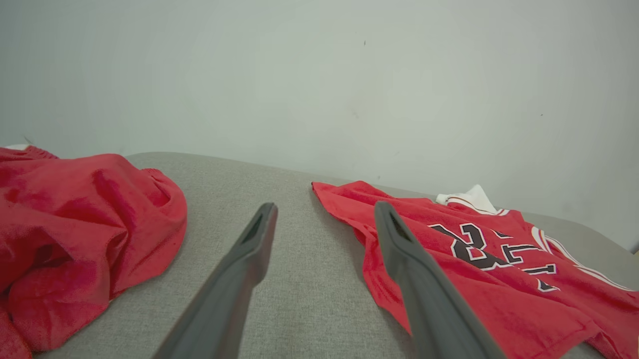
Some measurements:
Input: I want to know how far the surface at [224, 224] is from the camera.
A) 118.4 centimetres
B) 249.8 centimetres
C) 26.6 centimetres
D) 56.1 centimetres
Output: C)
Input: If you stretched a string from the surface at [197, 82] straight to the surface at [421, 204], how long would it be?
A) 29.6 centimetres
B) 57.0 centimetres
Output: B)
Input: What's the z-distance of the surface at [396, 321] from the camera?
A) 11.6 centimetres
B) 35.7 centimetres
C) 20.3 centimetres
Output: C)
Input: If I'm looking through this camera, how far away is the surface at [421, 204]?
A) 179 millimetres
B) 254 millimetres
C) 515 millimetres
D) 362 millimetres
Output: D)
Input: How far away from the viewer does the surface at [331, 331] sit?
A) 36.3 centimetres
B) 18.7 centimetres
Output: B)
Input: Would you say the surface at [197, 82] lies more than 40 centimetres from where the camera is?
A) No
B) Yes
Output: B)
